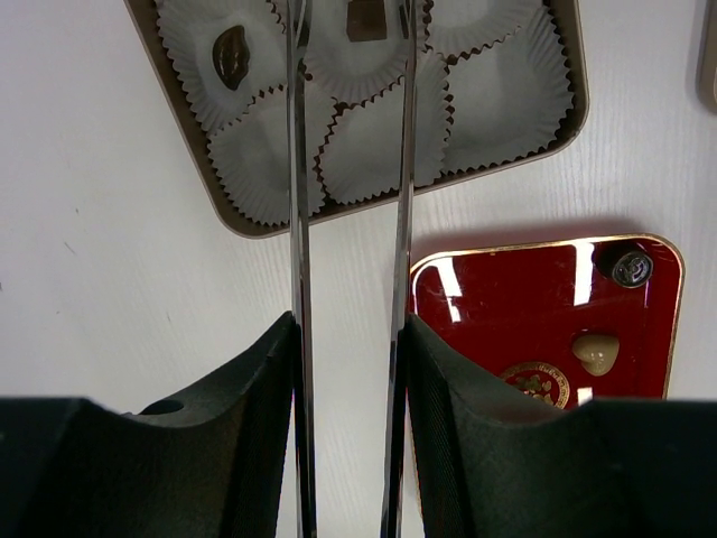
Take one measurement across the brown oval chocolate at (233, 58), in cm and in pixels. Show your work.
Real size ≈ 1.9 cm
Edge pixels: (213, 58), (249, 58)
Size in the image = 249 - 213 = 36 px
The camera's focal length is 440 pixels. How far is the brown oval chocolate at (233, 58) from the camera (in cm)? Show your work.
Distance = focal length * real size / size in the image = 440 * 1.9 / 36 = 23.2 cm
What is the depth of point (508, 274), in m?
0.280
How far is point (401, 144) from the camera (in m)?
0.232
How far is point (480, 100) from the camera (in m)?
0.237
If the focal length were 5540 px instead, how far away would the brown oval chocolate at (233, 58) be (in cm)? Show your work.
Distance = focal length * real size / size in the image = 5540 * 1.9 / 36 = 292.4 cm
